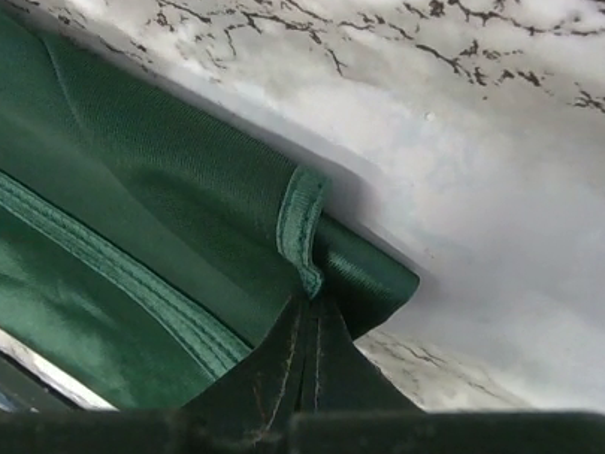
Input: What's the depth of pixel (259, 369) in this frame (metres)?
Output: The camera is 0.096 m from pixel (259, 369).
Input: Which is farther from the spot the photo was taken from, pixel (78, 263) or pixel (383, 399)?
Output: Farther: pixel (78, 263)
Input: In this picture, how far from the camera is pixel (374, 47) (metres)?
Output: I'd estimate 0.103 m.
